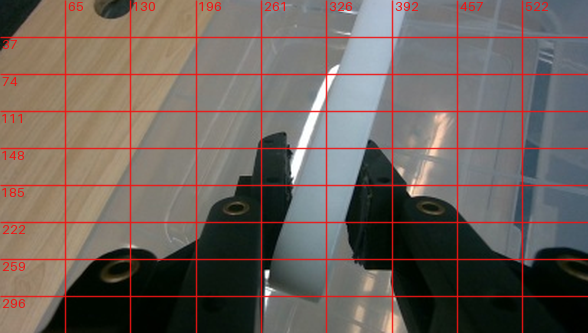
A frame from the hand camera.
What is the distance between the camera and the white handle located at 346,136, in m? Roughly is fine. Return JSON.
{"value_m": 0.09}

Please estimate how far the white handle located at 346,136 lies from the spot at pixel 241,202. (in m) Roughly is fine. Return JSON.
{"value_m": 0.04}

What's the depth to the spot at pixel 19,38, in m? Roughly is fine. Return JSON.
{"value_m": 0.37}

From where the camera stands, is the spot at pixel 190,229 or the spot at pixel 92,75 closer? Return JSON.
{"value": "spot at pixel 190,229"}

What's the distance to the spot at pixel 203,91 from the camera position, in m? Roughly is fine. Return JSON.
{"value_m": 0.35}

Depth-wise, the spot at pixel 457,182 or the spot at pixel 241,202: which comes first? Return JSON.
{"value": "spot at pixel 241,202"}

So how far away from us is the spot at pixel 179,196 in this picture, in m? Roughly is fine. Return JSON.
{"value_m": 0.31}

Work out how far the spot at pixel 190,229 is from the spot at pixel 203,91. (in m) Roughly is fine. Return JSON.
{"value_m": 0.15}

